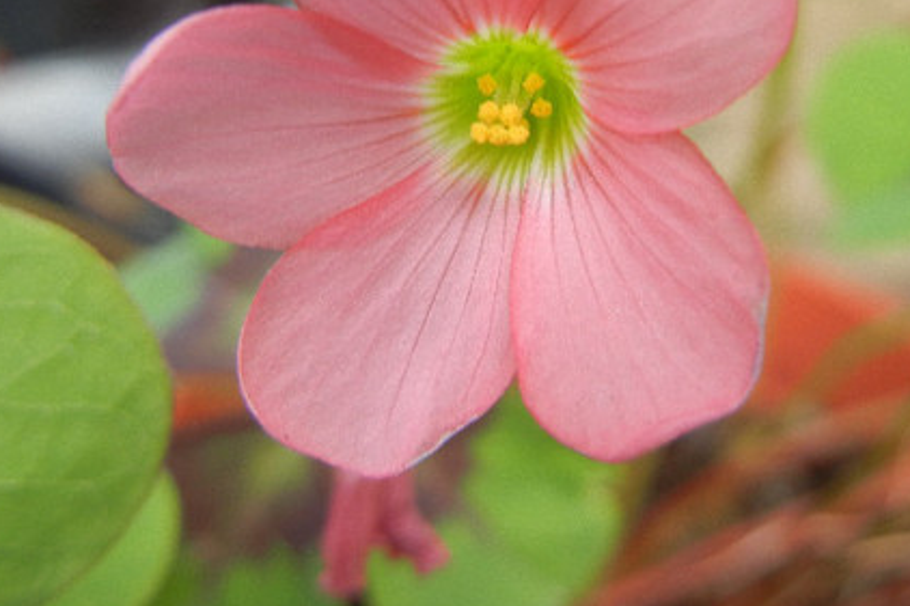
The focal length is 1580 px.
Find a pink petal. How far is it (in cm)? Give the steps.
Location: (637, 296)
Edge pixels: (619, 456), (650, 141)
Size in pixels = √((650 - 619)² + (456 - 141)²) = 317 px
Physical size ≈ 1.2 cm
Distance = focal length × physical size / size in pixels = 1580 × 1.2 / 317 = 6.0 cm
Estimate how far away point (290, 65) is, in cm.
6.4
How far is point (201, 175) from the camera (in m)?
0.063
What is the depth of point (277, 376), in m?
0.063
